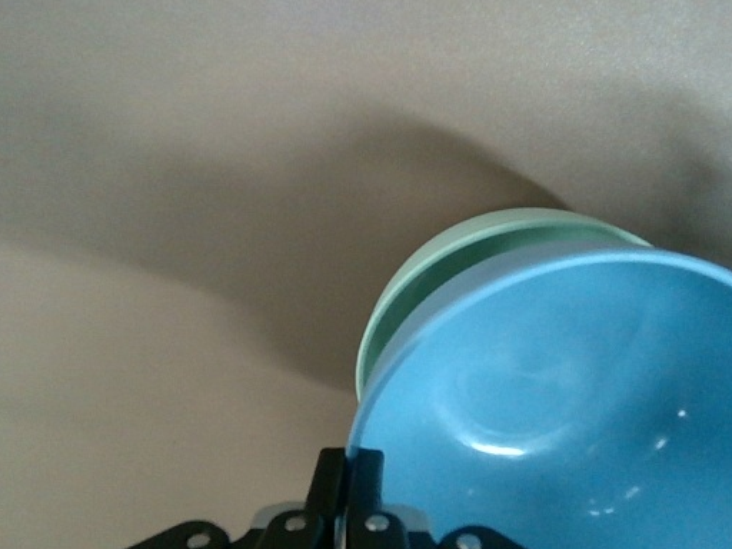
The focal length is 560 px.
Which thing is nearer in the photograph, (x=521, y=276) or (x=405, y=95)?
(x=521, y=276)

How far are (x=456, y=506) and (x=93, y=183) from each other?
19.4 cm

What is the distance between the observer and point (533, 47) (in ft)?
0.683

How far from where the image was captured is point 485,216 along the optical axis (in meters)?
0.211

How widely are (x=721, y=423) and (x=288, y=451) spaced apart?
21.1cm

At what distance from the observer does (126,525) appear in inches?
13.02

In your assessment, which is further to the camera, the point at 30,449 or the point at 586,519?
the point at 30,449

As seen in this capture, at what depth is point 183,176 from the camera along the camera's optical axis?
0.234 meters

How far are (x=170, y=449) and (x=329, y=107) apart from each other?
203 millimetres

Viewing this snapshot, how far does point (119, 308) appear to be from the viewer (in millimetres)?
263

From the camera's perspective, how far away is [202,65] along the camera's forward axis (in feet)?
0.701

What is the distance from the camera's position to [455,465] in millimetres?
197

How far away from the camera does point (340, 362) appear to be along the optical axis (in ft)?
0.900

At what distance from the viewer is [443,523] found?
0.191 m

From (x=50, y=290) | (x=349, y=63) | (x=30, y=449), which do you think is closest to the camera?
(x=349, y=63)

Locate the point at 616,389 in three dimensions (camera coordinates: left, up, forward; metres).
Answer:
(-0.088, -0.040, 0.189)

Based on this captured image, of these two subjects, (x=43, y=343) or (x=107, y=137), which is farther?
(x=43, y=343)

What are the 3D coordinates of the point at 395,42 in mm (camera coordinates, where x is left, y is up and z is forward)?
(-11, 87, 209)

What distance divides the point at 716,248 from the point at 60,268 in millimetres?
296

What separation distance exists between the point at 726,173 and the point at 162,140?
0.768 feet

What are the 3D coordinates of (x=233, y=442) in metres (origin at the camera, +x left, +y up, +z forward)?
(0.071, -0.091, 0.299)

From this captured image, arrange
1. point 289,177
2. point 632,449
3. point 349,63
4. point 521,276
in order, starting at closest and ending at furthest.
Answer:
point 521,276
point 632,449
point 349,63
point 289,177

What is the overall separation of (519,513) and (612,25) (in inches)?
7.21
